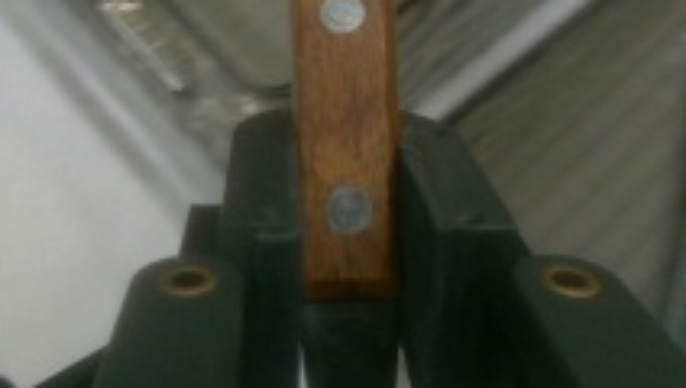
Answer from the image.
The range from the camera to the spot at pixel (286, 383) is 0.078 m.
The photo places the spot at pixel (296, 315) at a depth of 0.076 m.
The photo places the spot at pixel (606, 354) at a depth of 0.062 m.
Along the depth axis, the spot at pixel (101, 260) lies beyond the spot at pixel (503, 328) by 0.144 m.
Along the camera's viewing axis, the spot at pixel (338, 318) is 0.087 m out.
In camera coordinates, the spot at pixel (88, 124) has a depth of 0.237 m.
